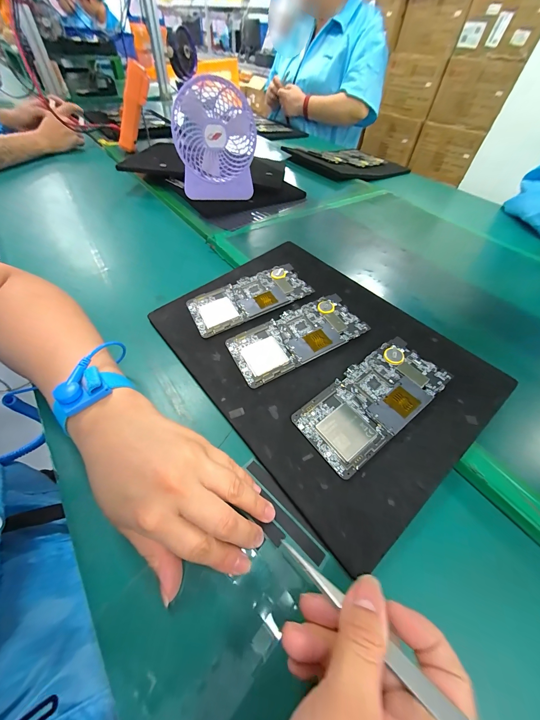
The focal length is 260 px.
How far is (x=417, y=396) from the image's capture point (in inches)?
9.75

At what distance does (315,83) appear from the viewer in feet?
3.159

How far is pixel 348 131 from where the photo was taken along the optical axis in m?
1.011

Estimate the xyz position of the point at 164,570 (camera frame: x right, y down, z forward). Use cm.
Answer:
(-7.2, 14.3, 17.7)

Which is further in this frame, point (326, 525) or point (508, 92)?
point (508, 92)

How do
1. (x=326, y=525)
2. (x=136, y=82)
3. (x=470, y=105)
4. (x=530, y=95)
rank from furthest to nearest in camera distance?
(x=470, y=105), (x=530, y=95), (x=136, y=82), (x=326, y=525)

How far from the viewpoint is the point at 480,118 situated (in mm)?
898

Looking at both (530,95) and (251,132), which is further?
(530,95)

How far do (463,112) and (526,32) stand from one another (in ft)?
0.635

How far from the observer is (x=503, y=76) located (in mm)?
793

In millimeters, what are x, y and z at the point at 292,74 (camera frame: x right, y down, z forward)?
(87, -1100, 1003)

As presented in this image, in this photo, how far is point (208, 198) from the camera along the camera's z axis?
0.518 meters

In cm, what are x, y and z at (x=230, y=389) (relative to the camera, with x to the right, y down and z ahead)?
(-4.1, 3.1, 27.5)

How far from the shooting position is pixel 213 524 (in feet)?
0.545

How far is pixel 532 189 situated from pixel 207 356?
801 millimetres

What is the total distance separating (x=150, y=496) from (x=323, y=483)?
0.135 m

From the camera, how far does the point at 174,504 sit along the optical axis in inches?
6.35

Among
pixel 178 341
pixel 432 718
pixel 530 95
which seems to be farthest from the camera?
pixel 530 95

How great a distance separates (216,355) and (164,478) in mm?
160

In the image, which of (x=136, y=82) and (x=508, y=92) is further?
(x=508, y=92)

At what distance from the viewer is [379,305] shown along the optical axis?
1.092 feet

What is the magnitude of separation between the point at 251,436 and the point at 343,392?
10.1cm

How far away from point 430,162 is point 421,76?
0.933 ft
